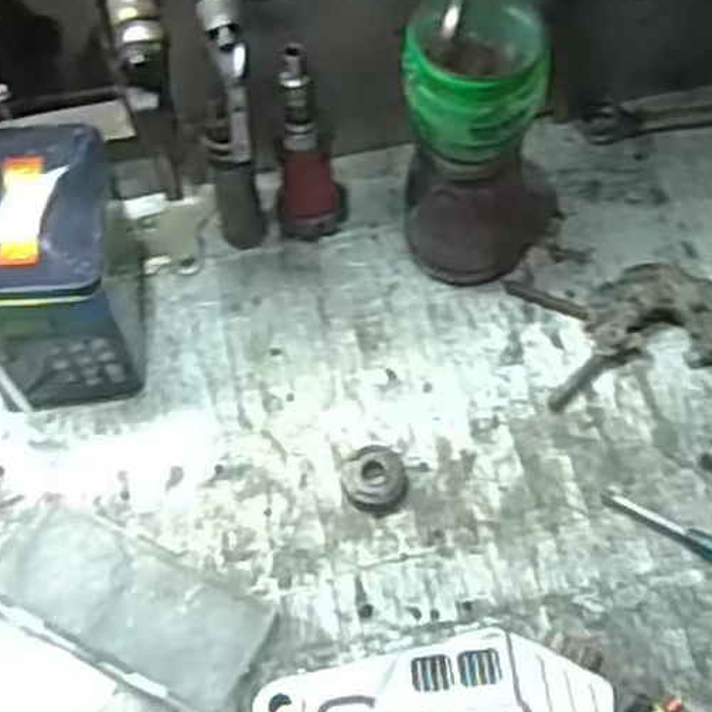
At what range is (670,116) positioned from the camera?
0.819 meters

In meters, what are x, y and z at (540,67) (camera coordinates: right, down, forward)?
(0.100, -0.156, 0.593)

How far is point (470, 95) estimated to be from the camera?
58.7 centimetres

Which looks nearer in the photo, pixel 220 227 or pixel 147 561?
pixel 147 561

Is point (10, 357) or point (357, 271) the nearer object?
point (10, 357)

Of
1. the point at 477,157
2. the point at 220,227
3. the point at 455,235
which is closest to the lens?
the point at 477,157

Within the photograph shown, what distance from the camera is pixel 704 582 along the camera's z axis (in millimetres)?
659

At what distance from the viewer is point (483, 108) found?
1.943 feet

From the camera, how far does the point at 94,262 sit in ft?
2.074

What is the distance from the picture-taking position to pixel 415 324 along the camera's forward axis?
749mm

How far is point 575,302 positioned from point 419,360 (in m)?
0.115

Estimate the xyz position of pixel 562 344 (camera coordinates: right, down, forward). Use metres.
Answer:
(0.136, -0.008, 0.736)

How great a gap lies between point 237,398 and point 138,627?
0.155m

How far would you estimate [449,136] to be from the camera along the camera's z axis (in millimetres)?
618

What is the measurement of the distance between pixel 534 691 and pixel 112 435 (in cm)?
35.0

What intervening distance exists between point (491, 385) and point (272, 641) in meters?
0.211

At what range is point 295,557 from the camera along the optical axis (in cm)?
67.7

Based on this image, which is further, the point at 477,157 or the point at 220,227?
the point at 220,227

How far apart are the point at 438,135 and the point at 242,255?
20.8 centimetres

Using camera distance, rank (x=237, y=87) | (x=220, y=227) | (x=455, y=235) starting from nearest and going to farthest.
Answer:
(x=237, y=87) → (x=455, y=235) → (x=220, y=227)

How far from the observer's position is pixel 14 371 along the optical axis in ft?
2.270

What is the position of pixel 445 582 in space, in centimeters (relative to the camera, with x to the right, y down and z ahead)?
(5.2, 13.1, 66.5)

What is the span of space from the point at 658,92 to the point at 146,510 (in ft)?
1.556
